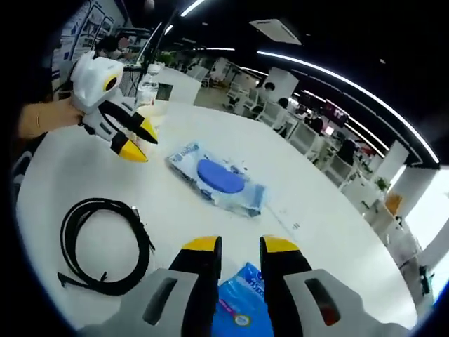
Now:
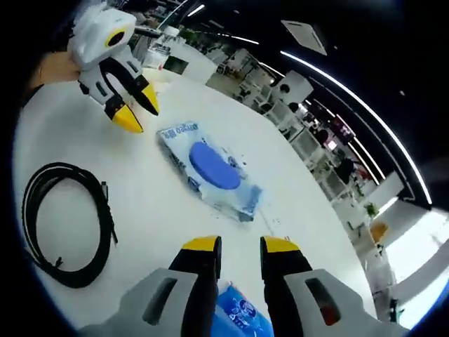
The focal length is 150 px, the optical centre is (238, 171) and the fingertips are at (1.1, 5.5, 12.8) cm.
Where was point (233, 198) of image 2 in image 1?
[241, 199]
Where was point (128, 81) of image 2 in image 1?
[125, 119]
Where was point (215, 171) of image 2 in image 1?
[221, 180]
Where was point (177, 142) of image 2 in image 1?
[184, 163]
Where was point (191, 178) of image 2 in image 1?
[203, 190]
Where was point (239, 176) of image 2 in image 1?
[243, 180]
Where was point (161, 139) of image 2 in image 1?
[171, 163]
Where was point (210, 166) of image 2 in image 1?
[216, 176]
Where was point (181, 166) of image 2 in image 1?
[193, 181]
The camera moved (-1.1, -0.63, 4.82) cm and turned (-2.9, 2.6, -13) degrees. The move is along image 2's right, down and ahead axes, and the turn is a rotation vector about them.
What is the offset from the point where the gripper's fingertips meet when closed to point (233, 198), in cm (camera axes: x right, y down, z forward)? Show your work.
Same point in image 1: (241, 199)
Lens distortion: small
Without the rotation = (241, 199) rotated by (2.9, -2.6, 13) degrees = (229, 190)
Shift in y = 190 - 198 = -8 px, too small to triangulate
Depth ≈ 23.6 cm
Right of the camera ≈ -0.8 cm
Down from the camera ≈ 4.4 cm
From the fingertips = (right, down, depth) - fingertips = (-0.8, 4.4, 23.6) - (1.1, 5.5, 12.8) = (-1.9, -1.1, 10.8) cm
Would the fingertips close on that exact spot? no
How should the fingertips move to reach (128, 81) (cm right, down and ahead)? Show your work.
Same point in image 1: (125, 119)
Lens distortion: too large to triangulate
Depth ≈ 14.1 cm
Right of the camera ≈ -16.1 cm
Down from the camera ≈ -13.1 cm
From the fingertips = (right, down, depth) - fingertips = (-16.1, -13.1, 14.1) - (1.1, 5.5, 12.8) = (-17.2, -18.6, 1.3) cm
Would the fingertips close on that exact spot? no
